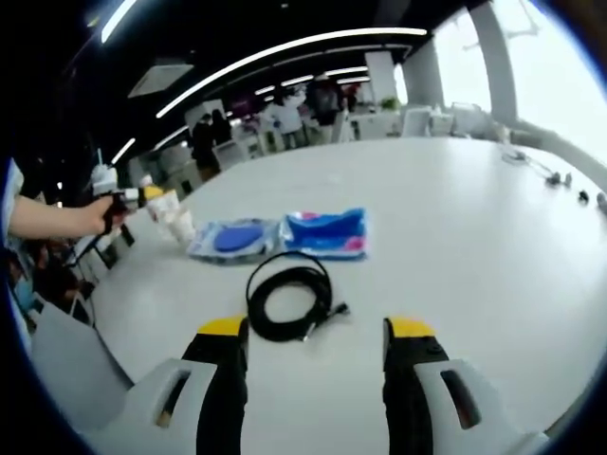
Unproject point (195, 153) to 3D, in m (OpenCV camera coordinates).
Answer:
(-2.087, -1.394, 2.954)

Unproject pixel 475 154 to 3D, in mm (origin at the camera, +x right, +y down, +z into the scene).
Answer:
(633, -296, 548)

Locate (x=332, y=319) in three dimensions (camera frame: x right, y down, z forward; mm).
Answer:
(21, 94, 197)

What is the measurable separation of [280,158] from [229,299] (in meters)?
0.861

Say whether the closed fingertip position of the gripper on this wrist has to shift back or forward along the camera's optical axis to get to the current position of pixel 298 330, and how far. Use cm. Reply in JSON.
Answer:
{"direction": "forward", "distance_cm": 5.7}

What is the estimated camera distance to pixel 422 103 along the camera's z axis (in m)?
3.726

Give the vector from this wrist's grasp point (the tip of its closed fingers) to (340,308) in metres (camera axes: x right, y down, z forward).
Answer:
(0.017, 0.023, 0.064)

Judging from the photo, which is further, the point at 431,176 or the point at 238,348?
the point at 431,176

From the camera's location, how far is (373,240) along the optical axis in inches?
11.42

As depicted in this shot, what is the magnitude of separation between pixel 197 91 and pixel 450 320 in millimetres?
5641

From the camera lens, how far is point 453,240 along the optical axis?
9.60 inches

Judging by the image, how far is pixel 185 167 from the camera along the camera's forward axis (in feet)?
12.326

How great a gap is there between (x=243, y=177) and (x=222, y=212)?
338 millimetres

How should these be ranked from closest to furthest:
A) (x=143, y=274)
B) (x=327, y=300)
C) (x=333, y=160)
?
(x=327, y=300) < (x=143, y=274) < (x=333, y=160)

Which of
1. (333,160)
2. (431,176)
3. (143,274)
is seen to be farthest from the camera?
(333,160)

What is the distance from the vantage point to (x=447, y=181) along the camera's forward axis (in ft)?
1.311

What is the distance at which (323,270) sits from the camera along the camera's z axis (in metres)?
0.231

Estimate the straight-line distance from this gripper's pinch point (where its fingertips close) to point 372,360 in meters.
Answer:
0.078

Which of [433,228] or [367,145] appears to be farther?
[367,145]

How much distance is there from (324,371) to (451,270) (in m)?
0.188

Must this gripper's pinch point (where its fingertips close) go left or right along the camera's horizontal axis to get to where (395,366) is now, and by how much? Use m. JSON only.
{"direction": "right", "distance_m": 0.021}

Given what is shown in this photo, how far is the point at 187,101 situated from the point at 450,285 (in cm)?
563.3

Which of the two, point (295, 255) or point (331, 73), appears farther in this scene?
point (331, 73)

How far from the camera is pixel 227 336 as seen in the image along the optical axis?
0.078 m

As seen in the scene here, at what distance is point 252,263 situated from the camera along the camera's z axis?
0.308m

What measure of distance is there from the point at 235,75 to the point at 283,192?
5.196 meters

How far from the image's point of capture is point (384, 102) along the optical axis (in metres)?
2.831
